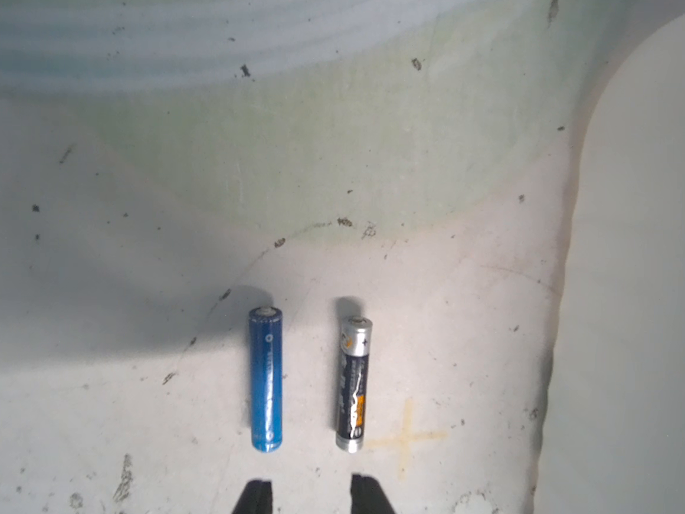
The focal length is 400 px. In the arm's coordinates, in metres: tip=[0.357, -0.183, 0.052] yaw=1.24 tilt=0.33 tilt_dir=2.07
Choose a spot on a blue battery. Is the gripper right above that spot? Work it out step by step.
Blue battery: pixel (266, 380)
Spot straight below the gripper: (286, 387)
Offset right in the image ≈ -0.007 m
Offset up in the image ≈ 0.007 m
Image right, in the arm's axes = (cos(yaw), sin(yaw)) = (cos(1.24), sin(1.24)) = (0.325, 0.946)
Image up, in the arm's axes = (-sin(yaw), cos(yaw)) = (-0.946, 0.325)
Move = offset right × image right + offset up × image up = -0.007 × (0.325, 0.946) + 0.007 × (-0.946, 0.325) = (-0.009, -0.004) m
New position = tip + move = (0.357, -0.183) + (-0.009, -0.004) = (0.348, -0.187) m
Length of the move = √((-0.009)² + (-0.004)²) = 0.010 m
Lined up (within 0.02 m)? 0.010 < 0.02, so yes
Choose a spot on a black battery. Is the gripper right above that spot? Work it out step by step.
Black battery: pixel (354, 382)
Spot straight below the gripper: (286, 387)
Offset right in the image ≈ 0.021 m
Offset up in the image ≈ 0.004 m
Image right, in the arm's axes = (cos(yaw), sin(yaw)) = (cos(1.24), sin(1.24)) = (0.325, 0.946)
Image up, in the arm's axes = (-sin(yaw), cos(yaw)) = (-0.946, 0.325)
Move = offset right × image right + offset up × image up = 0.021 × (0.325, 0.946) + 0.004 × (-0.946, 0.325) = (0.003, 0.021) m
New position = tip + move = (0.357, -0.183) + (0.003, 0.021) = (0.360, -0.162) m
Length of the move = √(0.003² + 0.021²) = 0.021 m
Lined up (within 0.02 m)? 0.021 ≥ 0.02, so no
